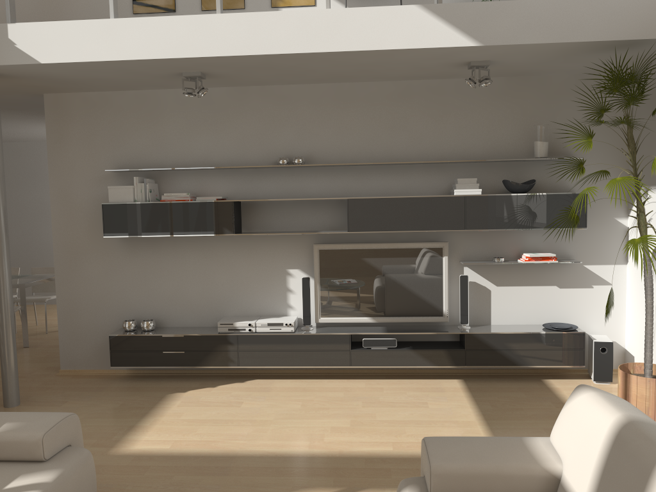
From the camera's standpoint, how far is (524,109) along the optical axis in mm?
5069

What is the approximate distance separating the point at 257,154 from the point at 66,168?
184 cm

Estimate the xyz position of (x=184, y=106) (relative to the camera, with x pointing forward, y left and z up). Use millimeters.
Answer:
(5275, 1335, 1300)

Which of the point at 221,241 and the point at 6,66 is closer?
the point at 6,66

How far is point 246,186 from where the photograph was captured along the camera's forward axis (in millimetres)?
5293

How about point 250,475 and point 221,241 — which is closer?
point 250,475

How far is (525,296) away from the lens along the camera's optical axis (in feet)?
17.1

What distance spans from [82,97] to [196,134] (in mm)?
1141

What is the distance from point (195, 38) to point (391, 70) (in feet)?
5.22

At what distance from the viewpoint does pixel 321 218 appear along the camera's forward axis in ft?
17.3

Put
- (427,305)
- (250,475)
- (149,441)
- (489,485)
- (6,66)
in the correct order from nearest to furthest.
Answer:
1. (489,485)
2. (250,475)
3. (149,441)
4. (6,66)
5. (427,305)

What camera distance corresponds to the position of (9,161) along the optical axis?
9356mm

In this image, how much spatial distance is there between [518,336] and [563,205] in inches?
46.6

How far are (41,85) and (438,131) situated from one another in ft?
11.6

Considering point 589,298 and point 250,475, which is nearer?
point 250,475

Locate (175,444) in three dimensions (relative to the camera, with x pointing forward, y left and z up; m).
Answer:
(3.89, 1.04, -1.36)

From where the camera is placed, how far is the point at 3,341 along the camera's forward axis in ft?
15.2

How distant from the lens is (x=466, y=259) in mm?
5213

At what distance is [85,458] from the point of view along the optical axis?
284cm

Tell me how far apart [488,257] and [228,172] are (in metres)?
2.52

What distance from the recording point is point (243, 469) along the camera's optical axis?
3498 mm

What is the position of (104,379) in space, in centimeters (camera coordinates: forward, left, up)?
(536, 211, -126)

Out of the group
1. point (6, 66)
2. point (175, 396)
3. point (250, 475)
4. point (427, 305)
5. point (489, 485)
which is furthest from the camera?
point (427, 305)
